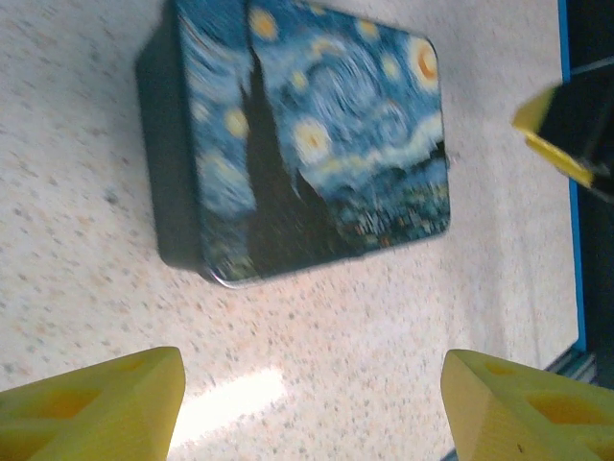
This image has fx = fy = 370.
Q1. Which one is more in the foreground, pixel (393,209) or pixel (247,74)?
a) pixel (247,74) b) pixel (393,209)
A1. a

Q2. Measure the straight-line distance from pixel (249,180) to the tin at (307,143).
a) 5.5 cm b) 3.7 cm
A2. b

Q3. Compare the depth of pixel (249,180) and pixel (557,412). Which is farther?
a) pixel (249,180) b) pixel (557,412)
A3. a

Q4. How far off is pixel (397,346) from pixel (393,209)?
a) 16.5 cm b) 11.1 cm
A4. a

